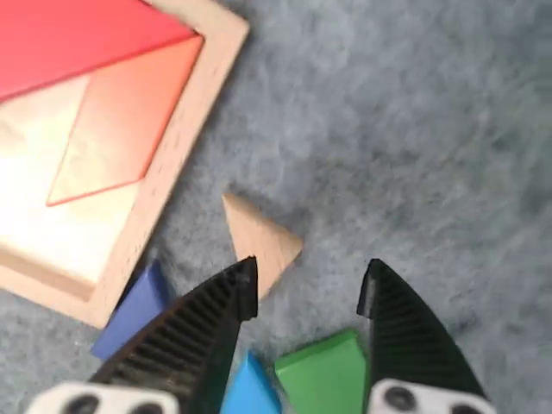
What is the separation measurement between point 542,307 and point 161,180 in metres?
0.150

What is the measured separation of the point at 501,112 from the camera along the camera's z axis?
127 millimetres

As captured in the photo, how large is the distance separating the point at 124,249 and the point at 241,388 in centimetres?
7.3

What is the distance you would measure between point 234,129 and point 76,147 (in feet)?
0.164

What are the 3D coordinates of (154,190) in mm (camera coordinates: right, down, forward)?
(-38, -4, 128)

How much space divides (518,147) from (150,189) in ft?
0.402

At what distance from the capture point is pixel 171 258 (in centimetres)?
14.8

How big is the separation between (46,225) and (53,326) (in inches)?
1.84

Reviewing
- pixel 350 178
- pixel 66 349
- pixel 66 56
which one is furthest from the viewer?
pixel 66 349

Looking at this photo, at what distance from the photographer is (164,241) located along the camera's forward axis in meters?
0.146

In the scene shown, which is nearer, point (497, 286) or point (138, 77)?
point (138, 77)

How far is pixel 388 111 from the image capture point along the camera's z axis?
0.418 ft

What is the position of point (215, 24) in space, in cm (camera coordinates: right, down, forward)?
(-1.6, -5.0, 11.1)

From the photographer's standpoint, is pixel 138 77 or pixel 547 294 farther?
pixel 547 294

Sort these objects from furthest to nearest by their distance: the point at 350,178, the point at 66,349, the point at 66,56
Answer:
the point at 66,349 > the point at 350,178 > the point at 66,56

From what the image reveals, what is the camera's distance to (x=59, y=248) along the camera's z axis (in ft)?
0.474

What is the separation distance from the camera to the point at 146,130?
121mm

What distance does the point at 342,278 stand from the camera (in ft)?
0.493

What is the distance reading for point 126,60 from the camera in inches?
4.46

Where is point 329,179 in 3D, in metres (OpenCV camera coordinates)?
(0.020, -0.008, 0.136)

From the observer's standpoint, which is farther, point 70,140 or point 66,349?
point 66,349

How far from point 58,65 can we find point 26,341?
11.7cm

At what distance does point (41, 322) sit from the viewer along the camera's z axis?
15.9 centimetres
